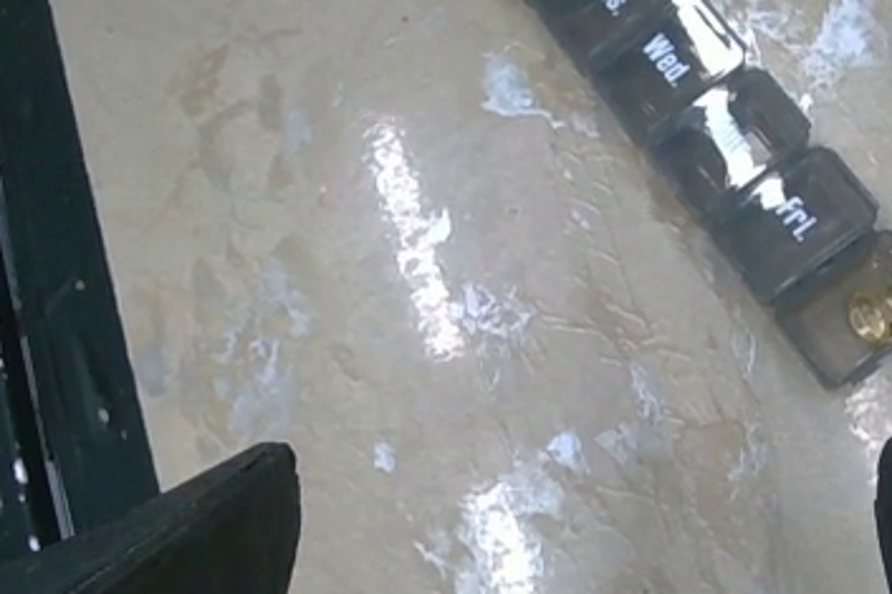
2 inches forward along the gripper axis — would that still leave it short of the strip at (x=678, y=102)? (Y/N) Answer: Y
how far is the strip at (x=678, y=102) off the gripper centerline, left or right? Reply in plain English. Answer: About 1.0 inches right, I think.
